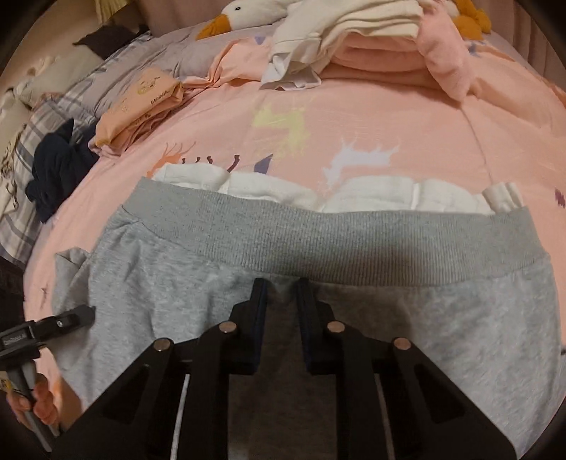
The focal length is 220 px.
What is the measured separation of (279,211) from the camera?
119 mm

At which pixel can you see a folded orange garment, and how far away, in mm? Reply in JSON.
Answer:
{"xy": [141, 103], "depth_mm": 242}

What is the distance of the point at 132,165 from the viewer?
24.3 cm

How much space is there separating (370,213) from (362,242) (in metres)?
0.016

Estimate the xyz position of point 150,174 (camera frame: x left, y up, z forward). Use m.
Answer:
(0.164, 0.070, 0.226)

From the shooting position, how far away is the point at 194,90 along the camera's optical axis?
316 mm

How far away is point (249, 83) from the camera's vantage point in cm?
27.5

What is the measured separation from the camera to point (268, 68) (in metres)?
0.244

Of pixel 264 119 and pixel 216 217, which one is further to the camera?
pixel 264 119

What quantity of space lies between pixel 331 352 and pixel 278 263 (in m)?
0.057

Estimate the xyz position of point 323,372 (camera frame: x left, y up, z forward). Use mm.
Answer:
(-14, -50, 65)

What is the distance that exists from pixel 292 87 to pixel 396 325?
0.281m

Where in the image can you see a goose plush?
(247, 13)

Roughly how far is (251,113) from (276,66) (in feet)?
0.295

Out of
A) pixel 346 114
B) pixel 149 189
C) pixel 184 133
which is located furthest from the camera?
pixel 184 133

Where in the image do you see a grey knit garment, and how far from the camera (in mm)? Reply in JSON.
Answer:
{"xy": [353, 243], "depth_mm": 107}

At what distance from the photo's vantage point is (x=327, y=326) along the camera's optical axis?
0.246 feet

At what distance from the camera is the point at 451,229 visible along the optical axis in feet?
0.310

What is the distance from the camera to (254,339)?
73mm

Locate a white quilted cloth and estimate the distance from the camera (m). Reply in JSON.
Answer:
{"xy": [283, 191], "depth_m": 0.124}

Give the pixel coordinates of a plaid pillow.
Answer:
(21,141)

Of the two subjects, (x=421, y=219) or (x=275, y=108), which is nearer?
(x=421, y=219)
